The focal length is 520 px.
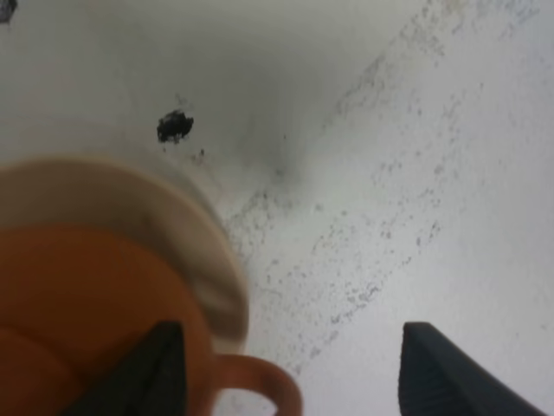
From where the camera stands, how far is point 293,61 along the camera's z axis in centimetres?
17.2

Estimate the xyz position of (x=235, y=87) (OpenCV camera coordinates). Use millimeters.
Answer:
(-15, -40, 173)

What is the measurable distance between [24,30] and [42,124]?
2.9 centimetres

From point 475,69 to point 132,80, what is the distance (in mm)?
113

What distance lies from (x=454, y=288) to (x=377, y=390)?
0.05 meters

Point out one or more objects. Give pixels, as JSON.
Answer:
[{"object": "teapot", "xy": [79, 313]}]

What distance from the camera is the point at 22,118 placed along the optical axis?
17.1 cm

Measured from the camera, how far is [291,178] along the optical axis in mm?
181

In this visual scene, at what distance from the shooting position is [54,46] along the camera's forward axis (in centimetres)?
16.7

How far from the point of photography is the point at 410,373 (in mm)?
106

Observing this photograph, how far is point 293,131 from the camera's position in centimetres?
17.7

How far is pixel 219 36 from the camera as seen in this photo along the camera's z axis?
6.63 inches

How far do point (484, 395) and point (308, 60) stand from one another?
11.9 centimetres

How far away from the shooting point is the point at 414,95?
17.7 centimetres

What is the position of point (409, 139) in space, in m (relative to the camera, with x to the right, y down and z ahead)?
(0.044, -0.024, 0.180)
